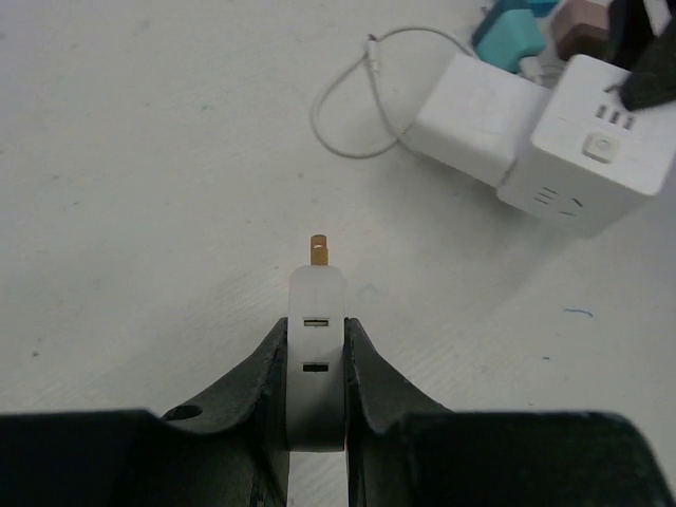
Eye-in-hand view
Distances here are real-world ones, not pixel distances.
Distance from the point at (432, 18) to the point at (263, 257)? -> 9.6 in
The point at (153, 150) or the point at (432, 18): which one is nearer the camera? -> the point at (153, 150)
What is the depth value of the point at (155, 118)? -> 9.3 in
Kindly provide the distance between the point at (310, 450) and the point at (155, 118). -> 8.2 in
